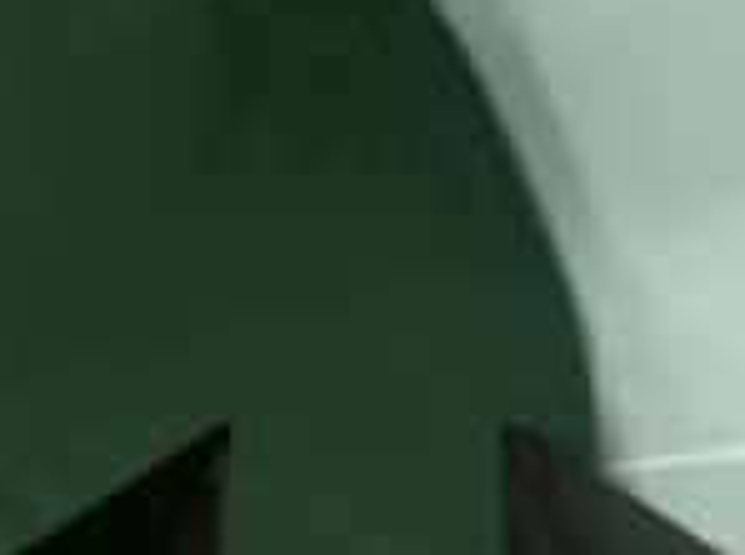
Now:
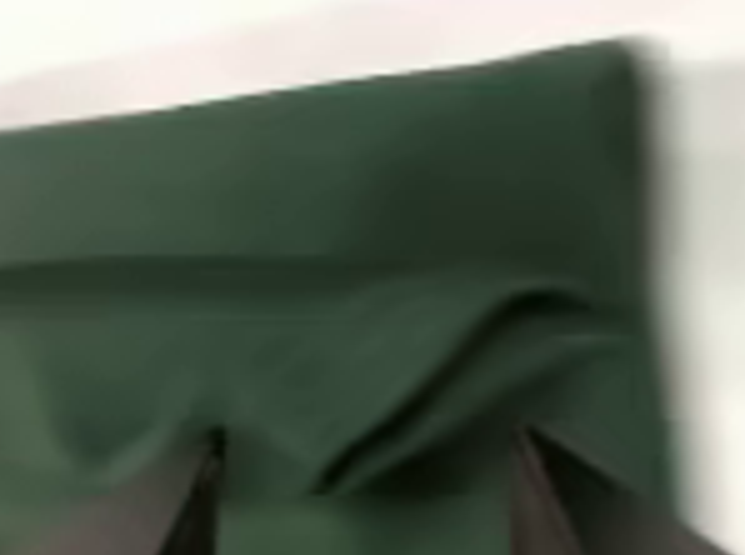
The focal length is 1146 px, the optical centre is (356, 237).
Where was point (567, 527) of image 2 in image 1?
on the gripper
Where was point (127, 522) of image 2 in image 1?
on the gripper
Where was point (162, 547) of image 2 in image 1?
on the gripper
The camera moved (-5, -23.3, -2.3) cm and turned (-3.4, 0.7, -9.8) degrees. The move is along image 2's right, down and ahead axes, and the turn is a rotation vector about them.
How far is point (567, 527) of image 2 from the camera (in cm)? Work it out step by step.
Match in image 1: it moves with the camera, so can't triangulate
Estimated depth ~ 15.9 cm
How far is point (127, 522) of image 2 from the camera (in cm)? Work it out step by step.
Match in image 1: it moves with the camera, so can't triangulate
Estimated depth ~ 14.9 cm
